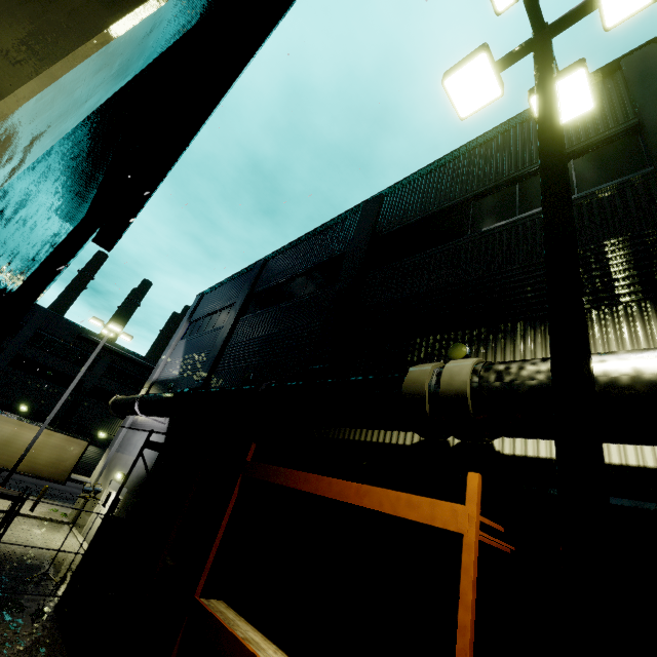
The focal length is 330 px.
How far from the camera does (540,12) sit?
13.2 feet

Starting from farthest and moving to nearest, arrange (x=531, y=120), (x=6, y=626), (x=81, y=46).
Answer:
(x=531, y=120) → (x=6, y=626) → (x=81, y=46)

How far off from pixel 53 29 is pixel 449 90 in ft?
15.9

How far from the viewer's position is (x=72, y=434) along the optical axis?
2127cm

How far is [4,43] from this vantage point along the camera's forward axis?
1985mm

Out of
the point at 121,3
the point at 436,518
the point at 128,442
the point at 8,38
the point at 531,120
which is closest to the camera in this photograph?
the point at 8,38

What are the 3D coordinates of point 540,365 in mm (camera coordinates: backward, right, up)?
(-4078, 2632, -465)

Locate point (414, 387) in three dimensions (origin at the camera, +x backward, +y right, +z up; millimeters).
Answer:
(-5035, 1314, -905)

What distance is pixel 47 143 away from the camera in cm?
275

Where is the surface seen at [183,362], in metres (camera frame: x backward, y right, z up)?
(-18.83, -8.33, -1.97)

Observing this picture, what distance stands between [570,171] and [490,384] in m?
6.38

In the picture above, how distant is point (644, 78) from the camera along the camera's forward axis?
711 centimetres

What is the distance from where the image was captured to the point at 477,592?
327cm

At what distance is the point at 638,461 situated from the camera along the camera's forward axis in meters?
4.17

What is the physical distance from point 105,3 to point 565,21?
16.5ft

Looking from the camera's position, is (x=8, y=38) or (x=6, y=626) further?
(x=6, y=626)

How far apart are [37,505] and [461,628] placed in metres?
23.7

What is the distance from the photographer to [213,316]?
66.1ft

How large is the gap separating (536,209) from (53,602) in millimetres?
15890

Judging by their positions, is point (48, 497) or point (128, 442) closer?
point (128, 442)

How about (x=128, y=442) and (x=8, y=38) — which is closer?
(x=8, y=38)

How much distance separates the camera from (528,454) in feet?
16.5

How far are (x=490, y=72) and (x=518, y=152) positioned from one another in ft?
17.4
